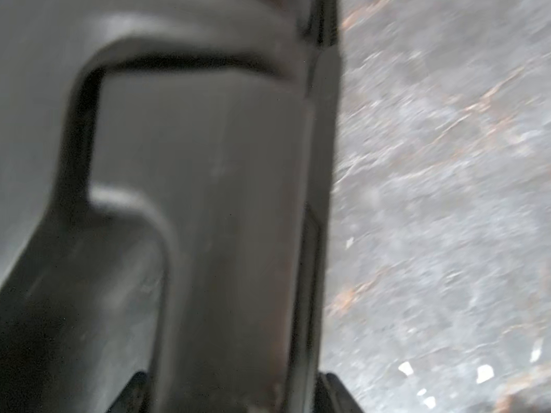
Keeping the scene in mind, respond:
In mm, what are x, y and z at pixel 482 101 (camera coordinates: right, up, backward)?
(136, 66, -243)

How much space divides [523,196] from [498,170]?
2.2cm

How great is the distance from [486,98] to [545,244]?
0.311ft

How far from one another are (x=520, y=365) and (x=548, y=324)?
30 mm

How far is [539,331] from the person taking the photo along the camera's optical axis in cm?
24.3

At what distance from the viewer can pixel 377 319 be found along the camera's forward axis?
0.251 m

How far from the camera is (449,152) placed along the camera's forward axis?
24.5 cm

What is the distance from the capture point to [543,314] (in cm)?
24.2

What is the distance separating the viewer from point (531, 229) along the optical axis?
24.2cm

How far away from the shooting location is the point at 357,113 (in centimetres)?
25.0

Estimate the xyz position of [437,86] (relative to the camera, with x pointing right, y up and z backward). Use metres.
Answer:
(0.108, 0.076, -0.245)

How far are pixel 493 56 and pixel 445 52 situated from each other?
0.030 metres

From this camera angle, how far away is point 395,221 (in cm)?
24.9

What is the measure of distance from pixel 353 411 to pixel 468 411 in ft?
0.707

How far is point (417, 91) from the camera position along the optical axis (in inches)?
9.69

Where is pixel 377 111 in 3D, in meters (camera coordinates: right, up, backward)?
(0.070, 0.063, -0.249)

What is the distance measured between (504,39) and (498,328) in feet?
0.581

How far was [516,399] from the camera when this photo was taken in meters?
0.245
